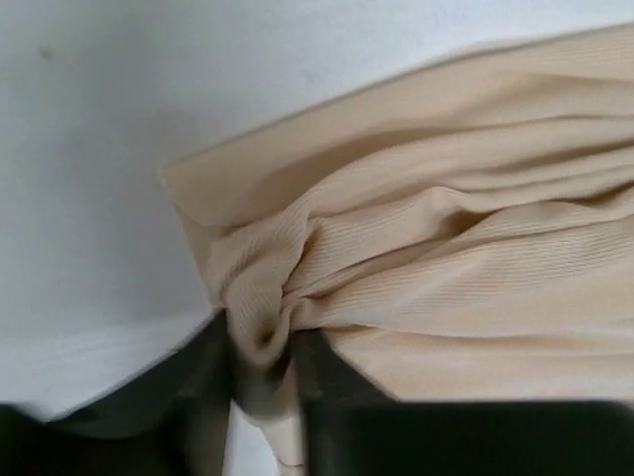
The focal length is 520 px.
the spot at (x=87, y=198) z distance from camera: 12.8 cm
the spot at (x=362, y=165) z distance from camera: 13.3 cm
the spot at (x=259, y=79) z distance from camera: 11.9 cm
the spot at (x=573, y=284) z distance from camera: 16.0 cm
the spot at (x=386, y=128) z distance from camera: 13.4 cm
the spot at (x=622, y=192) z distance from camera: 15.3 cm
